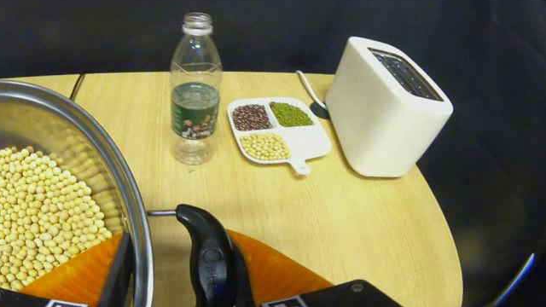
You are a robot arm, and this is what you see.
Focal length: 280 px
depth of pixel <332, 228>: 0.324 m
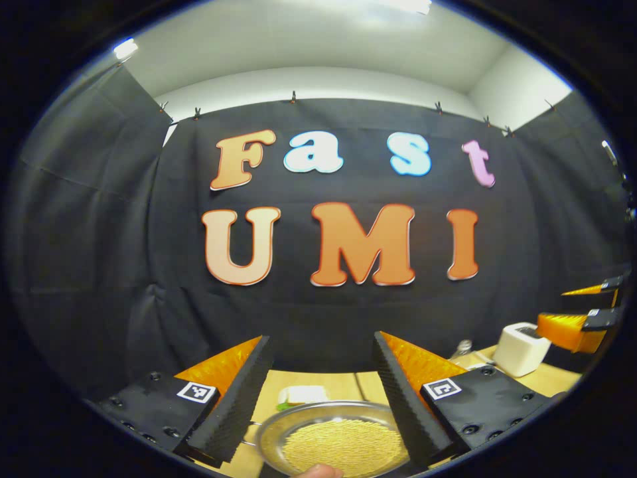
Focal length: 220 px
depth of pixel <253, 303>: 0.732 m
